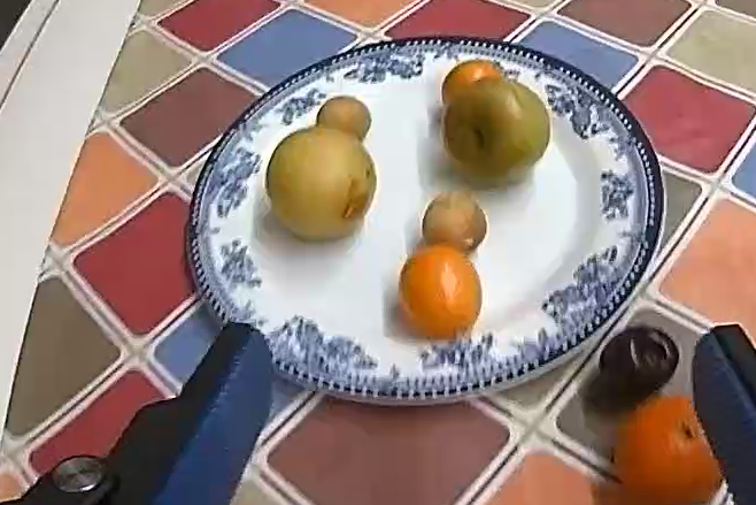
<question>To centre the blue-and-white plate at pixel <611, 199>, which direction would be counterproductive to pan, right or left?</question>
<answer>left</answer>
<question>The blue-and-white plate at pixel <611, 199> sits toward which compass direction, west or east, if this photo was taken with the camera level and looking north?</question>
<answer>east</answer>
